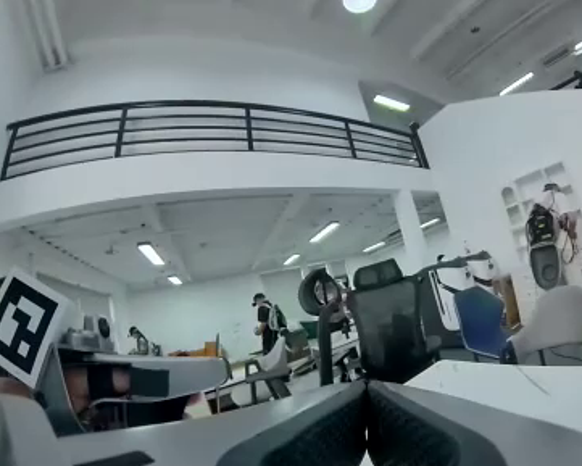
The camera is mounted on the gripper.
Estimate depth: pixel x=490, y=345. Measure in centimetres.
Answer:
110.8 cm
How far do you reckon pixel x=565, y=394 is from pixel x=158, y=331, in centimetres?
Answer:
735.0 cm
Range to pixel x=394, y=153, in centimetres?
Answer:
389.5 cm
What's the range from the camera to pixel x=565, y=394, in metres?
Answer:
0.184 m
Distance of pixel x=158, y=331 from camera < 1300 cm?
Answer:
yep
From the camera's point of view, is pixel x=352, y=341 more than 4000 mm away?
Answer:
nope
